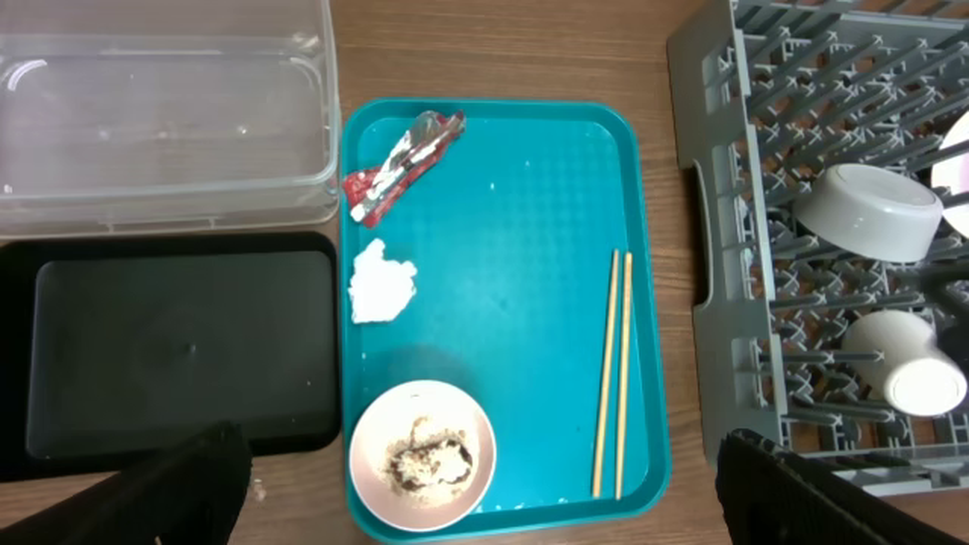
Operator: How far would my fingertips travel in a straight line to get to the teal plastic tray located at (x=509, y=224)?
Robot: Around 41.1 cm, I'd say.
Operator: would 15 cm of forward travel leave the gripper short of the black tray located at (x=170, y=332)
Return a boolean.
Robot: True
Operator: How far left/right must the TCP travel to sit in line with the black tray located at (x=170, y=332)?
Robot: 27.9 cm to the left to line up with the black tray located at (x=170, y=332).
Operator: What's the distance from the claw tips to the bowl located at (x=415, y=401)?
Robot: The gap is 35.1 cm.
